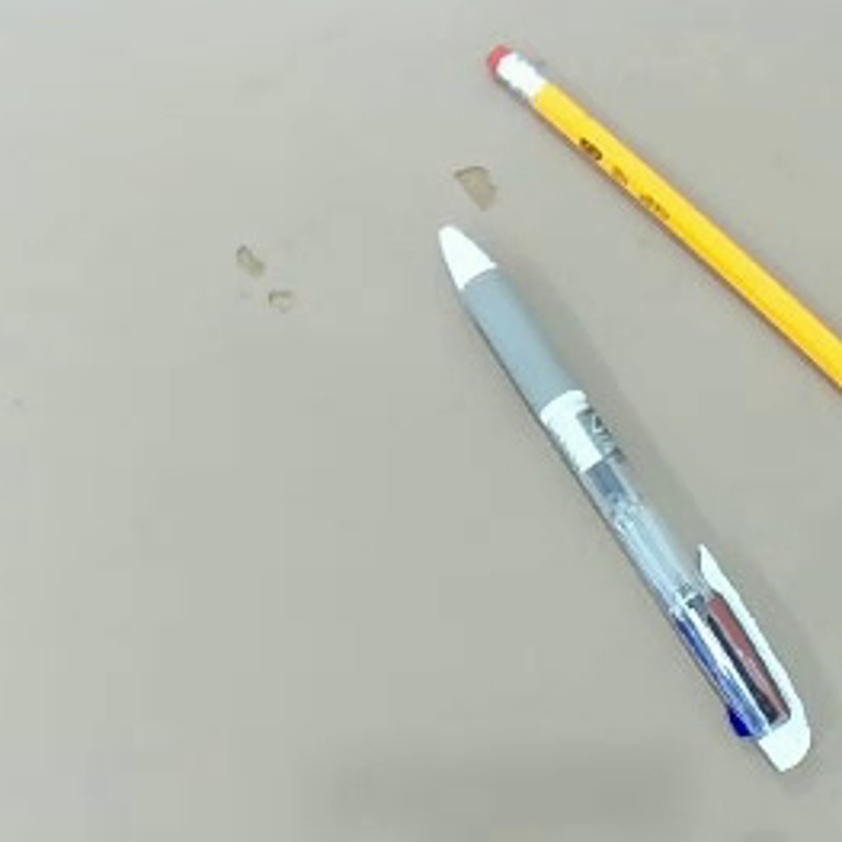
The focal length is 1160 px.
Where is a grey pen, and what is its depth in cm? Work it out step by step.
Pixel: (702, 603)
Edges: (463, 235), (799, 761)
Size in the image = sqrt((799 - 463)**2 + (761 - 235)**2) = 624 px
Physical size ~ 14.0 cm
Distance = focal length * physical size / size in the image = 1160 * 14.0 / 624 = 26.0 cm
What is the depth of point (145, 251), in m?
0.28
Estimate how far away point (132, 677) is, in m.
0.26
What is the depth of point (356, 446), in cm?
26.1
